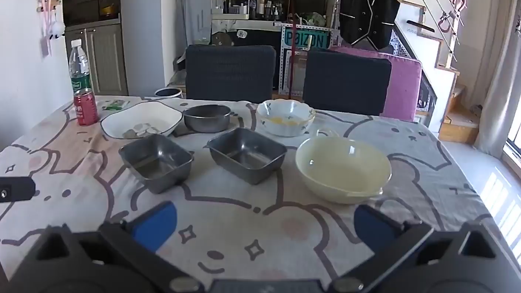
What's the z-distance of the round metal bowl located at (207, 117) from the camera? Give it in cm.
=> 63.2 cm
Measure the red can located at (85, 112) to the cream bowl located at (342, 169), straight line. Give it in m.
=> 0.674 m
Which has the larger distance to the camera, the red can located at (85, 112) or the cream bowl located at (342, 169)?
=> The red can
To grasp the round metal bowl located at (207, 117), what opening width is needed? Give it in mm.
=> 114 mm
